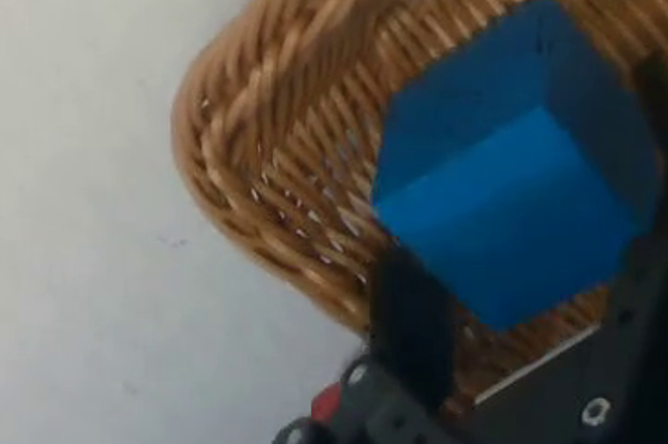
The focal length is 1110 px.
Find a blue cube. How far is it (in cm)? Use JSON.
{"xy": [518, 178], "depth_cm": 23.8}
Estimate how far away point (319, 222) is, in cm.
28.2
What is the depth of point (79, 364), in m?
0.39
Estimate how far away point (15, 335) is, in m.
0.38
